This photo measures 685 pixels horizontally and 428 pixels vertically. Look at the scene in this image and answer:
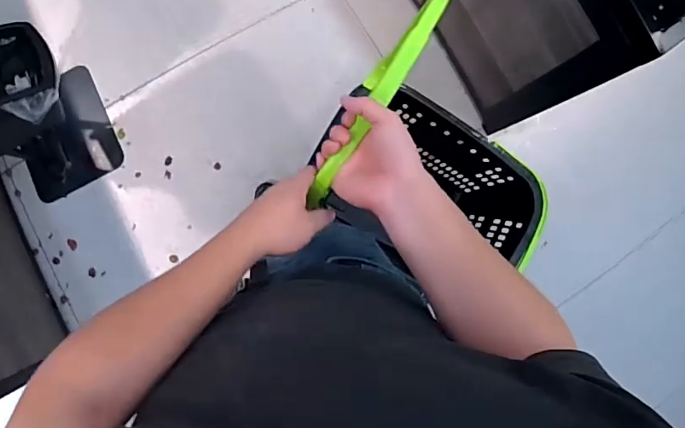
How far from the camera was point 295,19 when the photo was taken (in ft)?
4.999

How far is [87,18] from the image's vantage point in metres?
1.478

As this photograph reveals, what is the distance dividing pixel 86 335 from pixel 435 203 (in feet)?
1.109

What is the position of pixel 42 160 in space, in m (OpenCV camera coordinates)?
(-0.909, -0.167, 1.408)

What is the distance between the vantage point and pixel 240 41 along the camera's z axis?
5.029 ft

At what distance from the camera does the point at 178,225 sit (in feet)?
4.820

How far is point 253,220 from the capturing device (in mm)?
533

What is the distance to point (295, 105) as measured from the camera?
149.8 centimetres

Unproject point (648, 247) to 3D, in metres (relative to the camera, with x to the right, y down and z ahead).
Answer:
(1.528, 0.161, 2.242)

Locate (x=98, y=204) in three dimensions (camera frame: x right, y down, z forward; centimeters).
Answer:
(-72.7, -2.7, 145.0)

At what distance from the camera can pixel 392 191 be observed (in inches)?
20.53

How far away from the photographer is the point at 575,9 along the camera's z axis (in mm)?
841

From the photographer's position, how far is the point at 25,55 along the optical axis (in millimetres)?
952
